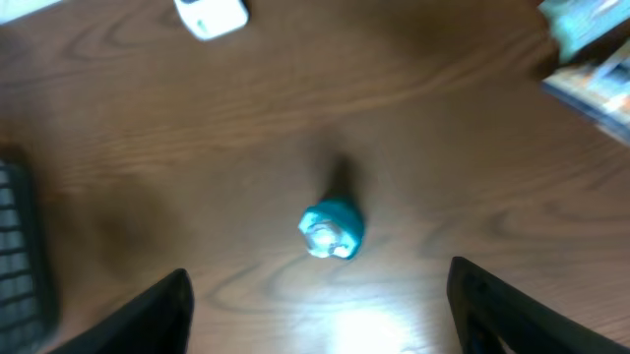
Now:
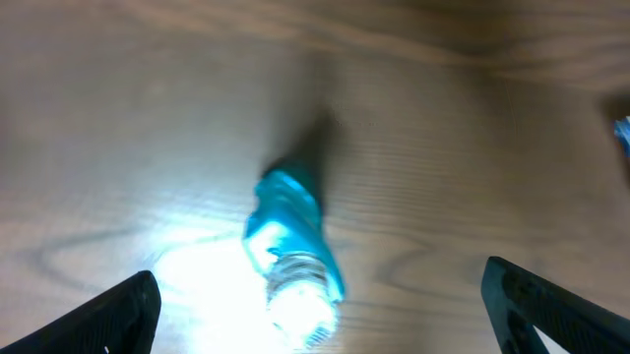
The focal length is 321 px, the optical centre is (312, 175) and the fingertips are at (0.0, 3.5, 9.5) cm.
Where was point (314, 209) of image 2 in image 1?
[352, 221]
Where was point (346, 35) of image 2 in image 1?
[337, 110]
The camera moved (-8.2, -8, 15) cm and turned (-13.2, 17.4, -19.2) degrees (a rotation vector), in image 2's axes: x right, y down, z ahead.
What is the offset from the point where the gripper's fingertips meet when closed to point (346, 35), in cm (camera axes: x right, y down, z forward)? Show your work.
Same point in image 1: (337, 110)
Lens distortion: small
Corrected for the turn = (337, 110) rotated by (13.2, -17.4, 19.2) degrees = (273, 23)
Disparity in x = 273 - 346 = -73 px
Pixels from centre = 273 - 312 = -39 px
Depth = (focal length * move right - pixels from centre * move ahead) / disparity = (321 * (-8.2) - (-39) * 15) / (-73) = (-2632.2 - (-585)) / (-73) = -2047.2 / (-73) = 28.0 cm
Right of the camera = (x - centre x) * depth / focal length = (346 - 312) * 28.0 / 321 = 3.0 cm
Down from the camera = (y - centre y) * depth / focal length = (35 - 175) * 28.0 / 321 = -12.2 cm
Offset = (right, down, depth) - fingertips = (3.0, -12.2, 28.0) - (0.0, 3.5, 9.5) = (3.0, -15.7, 18.5) cm
Between the fingers? no
